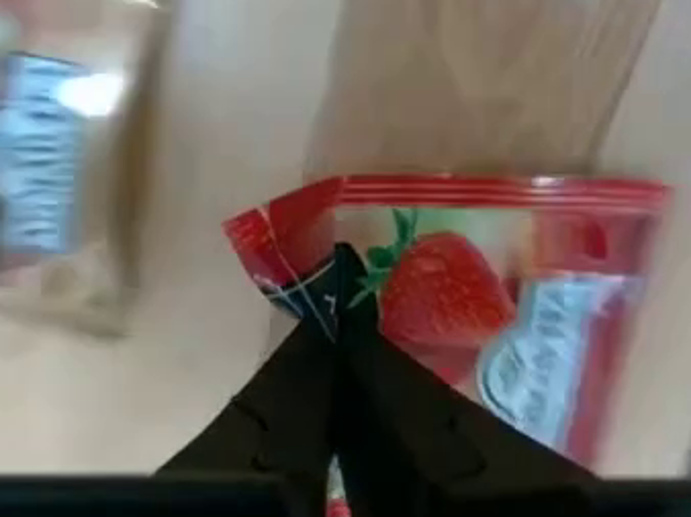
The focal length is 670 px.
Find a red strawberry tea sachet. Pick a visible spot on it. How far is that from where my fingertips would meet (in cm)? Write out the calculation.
Where the fingertips would meet: at (335, 350), depth ~ 11.0 cm
Red strawberry tea sachet: at (503, 256), depth ~ 10.8 cm
Ahead = object depth - fingertip depth = 10.8 - 11.0 = -0.2 cm
Right of the fingertips ~ 2.7 cm
Down from the fingertips ~ -1.6 cm
Straight-line distance = sqrt(ahead**2 + right**2 + down**2) = sqrt((-0.2)**2 + 2.7**2 + (-1.6)**2) = 3.1 cm
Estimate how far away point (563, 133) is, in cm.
10.4
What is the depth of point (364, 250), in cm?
10.9
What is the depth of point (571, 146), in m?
0.105
